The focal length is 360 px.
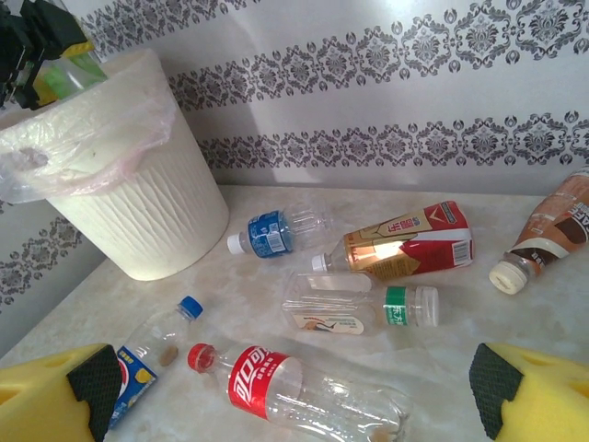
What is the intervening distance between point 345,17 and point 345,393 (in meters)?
0.43

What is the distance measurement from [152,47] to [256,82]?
211mm

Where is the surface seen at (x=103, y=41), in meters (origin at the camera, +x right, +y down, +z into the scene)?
(-0.359, -0.343, 0.672)

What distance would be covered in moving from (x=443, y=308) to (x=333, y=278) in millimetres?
122

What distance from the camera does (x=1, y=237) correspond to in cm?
63.0

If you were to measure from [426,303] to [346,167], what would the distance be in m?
0.31

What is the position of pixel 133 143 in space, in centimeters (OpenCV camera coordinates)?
(-20.4, -10.4, 45.8)

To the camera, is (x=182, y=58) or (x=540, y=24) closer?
(x=540, y=24)

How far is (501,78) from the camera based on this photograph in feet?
1.35

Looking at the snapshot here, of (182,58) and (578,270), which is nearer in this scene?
(578,270)

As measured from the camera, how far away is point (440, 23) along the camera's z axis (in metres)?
0.40

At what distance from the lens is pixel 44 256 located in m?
0.69

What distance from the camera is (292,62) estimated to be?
523 mm

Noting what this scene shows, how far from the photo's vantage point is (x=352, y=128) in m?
0.55

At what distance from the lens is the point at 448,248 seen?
1.280ft

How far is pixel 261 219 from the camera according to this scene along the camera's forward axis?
1.718 feet

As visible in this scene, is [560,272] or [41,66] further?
[41,66]
